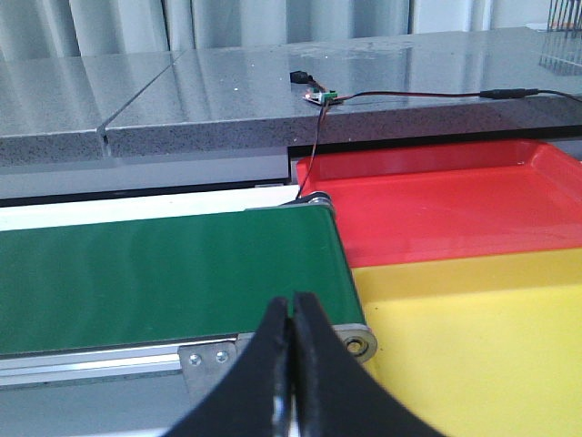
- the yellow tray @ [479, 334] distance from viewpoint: 33.9 cm.
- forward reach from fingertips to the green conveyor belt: 17.5 cm.
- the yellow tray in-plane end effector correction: Right 13.9 cm / down 13.7 cm.
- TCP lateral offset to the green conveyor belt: Left 9.4 cm.
